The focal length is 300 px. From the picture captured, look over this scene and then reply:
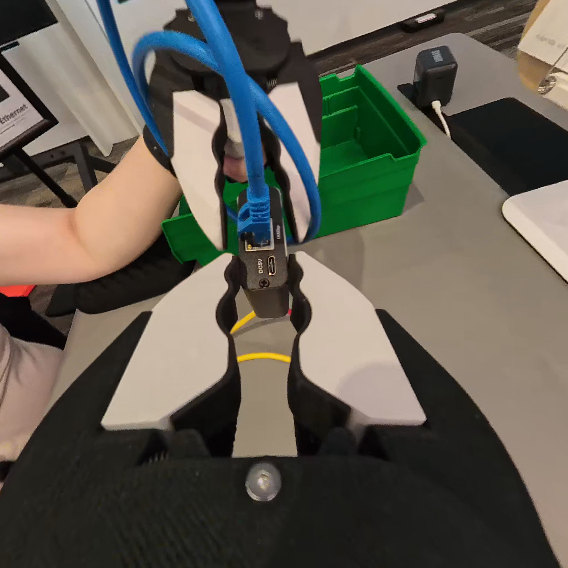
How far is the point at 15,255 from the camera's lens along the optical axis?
33.5 cm

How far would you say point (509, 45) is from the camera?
1900mm

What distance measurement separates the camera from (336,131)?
1.513ft

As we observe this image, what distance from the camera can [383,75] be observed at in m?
0.57

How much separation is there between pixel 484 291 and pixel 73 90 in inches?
114.41

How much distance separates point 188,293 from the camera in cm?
10.1

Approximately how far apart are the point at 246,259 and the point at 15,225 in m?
0.37

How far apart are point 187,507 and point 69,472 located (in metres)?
0.03

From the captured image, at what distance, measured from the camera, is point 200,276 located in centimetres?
10.9

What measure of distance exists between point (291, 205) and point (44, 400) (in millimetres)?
443

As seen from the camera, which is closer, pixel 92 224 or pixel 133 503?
pixel 133 503

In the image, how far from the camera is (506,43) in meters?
1.92

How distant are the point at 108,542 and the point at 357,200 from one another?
337 millimetres

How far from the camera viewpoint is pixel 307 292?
0.337 feet

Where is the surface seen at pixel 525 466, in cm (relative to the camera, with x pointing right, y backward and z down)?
(16.9, -22.7, 12.7)

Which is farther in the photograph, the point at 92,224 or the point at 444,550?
the point at 92,224

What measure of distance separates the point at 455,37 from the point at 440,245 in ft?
1.77

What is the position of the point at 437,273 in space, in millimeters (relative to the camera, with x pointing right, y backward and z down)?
(159, -323, -13)

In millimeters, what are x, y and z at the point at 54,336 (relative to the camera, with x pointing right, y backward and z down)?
(-525, -655, 115)

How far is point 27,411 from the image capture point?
0.37 m
